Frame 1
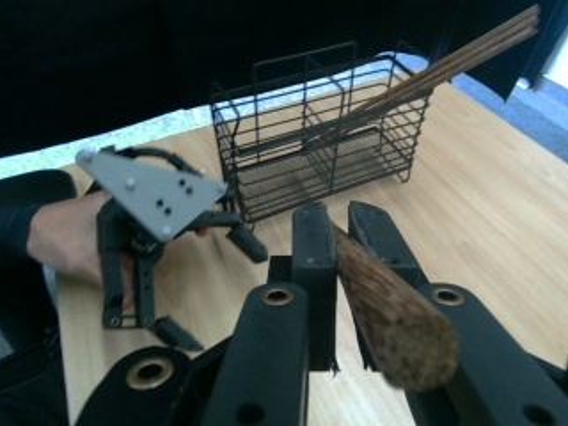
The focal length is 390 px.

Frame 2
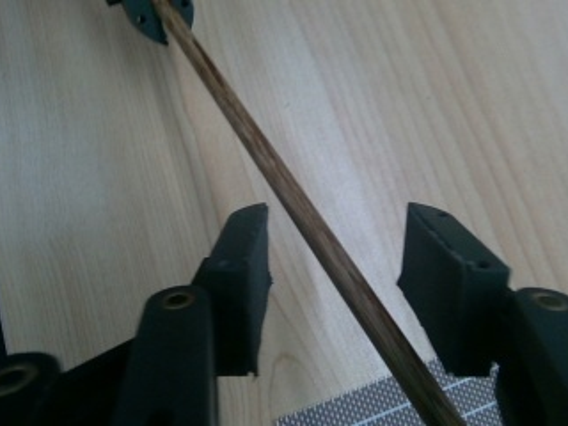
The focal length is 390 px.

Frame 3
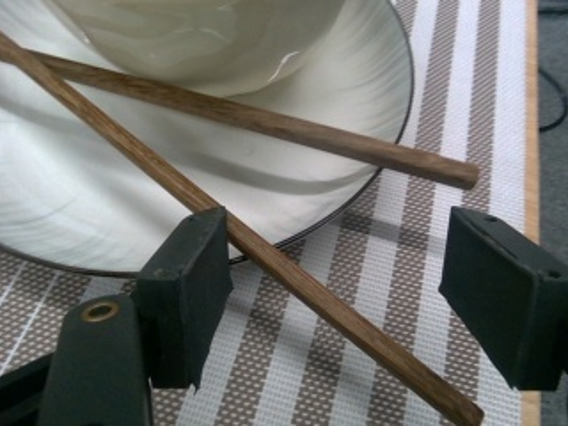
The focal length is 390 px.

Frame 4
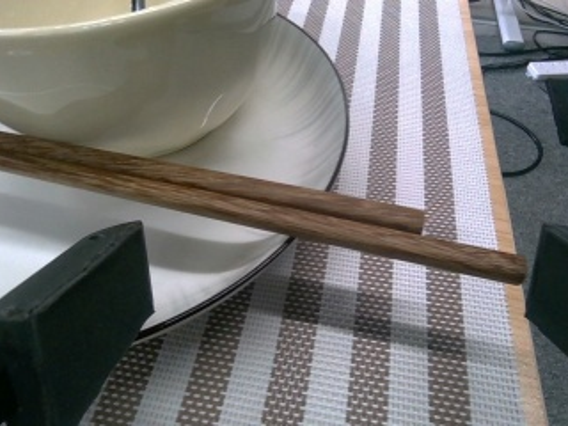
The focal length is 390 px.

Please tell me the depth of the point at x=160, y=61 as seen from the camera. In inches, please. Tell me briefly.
Roughly 3.9 inches.
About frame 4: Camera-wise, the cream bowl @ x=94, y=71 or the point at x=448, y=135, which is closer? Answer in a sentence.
The cream bowl @ x=94, y=71 is closest.
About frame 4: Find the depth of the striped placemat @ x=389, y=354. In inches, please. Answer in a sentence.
I'd estimate 4.5 inches.
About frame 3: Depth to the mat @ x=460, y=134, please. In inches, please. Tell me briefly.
Approximately 6.6 inches.
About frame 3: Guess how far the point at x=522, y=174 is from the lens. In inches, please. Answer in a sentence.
The depth is 6.3 inches.
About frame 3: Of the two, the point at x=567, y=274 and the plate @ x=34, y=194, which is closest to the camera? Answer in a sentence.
The point at x=567, y=274 is closer to the camera.
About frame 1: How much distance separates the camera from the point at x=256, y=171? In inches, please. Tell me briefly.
Depth: 18.9 inches.
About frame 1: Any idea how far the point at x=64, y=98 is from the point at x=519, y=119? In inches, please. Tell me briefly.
Estimated: 68.0 inches.
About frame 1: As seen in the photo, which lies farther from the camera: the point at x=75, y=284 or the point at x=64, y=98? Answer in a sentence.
It's the point at x=64, y=98.
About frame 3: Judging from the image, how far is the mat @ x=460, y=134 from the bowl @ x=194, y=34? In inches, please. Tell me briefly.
Somewhere around 4.8 inches.
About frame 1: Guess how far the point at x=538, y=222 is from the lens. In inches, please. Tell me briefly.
Approximately 16.3 inches.
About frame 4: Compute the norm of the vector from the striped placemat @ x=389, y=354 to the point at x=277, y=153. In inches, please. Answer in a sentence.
The distance is about 3.2 inches.
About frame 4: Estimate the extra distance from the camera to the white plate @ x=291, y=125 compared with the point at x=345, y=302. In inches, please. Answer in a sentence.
I'd say 1.3 inches.
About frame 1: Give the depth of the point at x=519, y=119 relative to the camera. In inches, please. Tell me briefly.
Depth: 63.6 inches.
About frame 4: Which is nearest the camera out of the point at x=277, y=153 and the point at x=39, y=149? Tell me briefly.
The point at x=39, y=149.
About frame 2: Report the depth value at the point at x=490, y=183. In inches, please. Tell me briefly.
Close to 7.2 inches.
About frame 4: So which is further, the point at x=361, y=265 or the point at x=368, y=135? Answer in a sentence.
The point at x=368, y=135 sits farther back.
